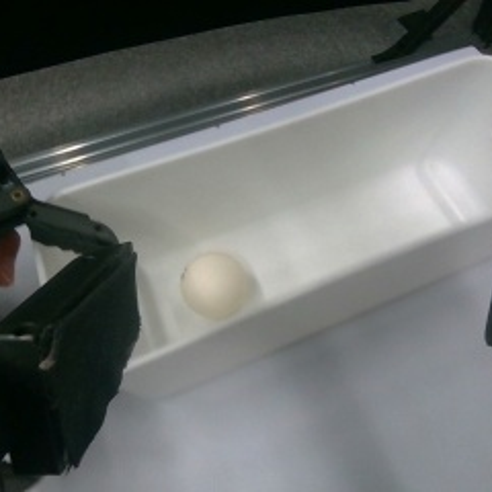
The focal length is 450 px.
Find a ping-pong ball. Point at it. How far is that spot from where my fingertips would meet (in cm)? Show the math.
Where the fingertips would meet: pixel (303, 271), depth ≈ 11.2 cm
Ping-pong ball: pixel (216, 277), depth ≈ 27.8 cm
Ahead = object depth − fingertip depth = 27.8 − 11.2 = 16.6 cm
Right of the fingertips ≈ -4.1 cm
Down from the fingertips ≈ 1.4 cm
Total distance = √(ahead² + right² + down²) = √(16.6² + (-4.1)² + 1.4²) = 17.2 cm
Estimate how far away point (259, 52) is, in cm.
136.9
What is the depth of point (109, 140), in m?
1.226
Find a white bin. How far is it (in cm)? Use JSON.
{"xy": [363, 195], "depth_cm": 32.7}
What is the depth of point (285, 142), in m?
0.255
